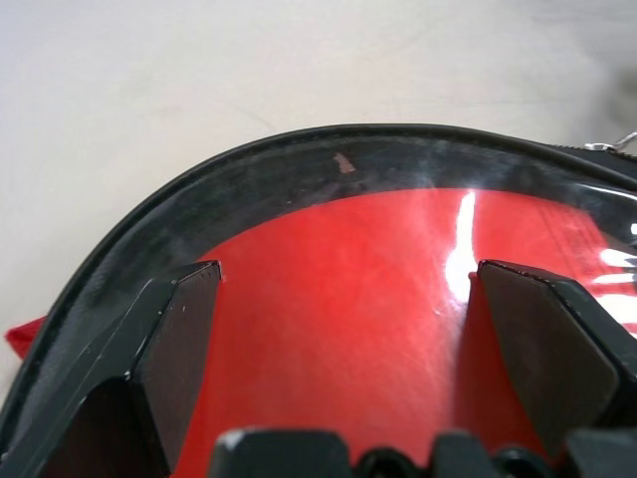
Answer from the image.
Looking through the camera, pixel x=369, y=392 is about 94 millimetres away.
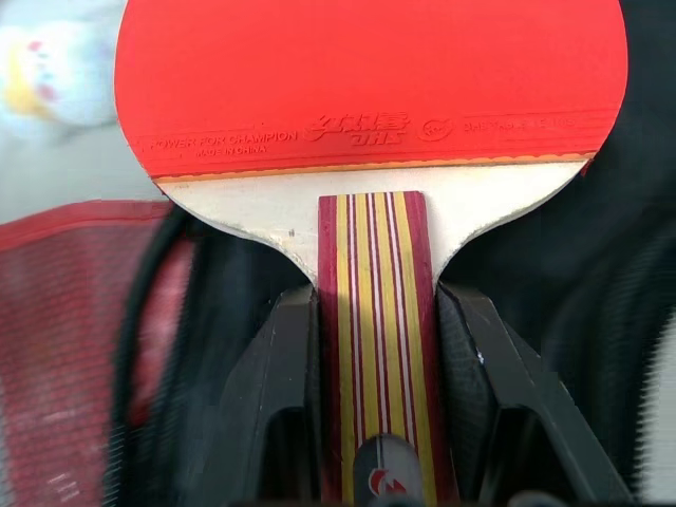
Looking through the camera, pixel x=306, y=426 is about 61 millimetres away.
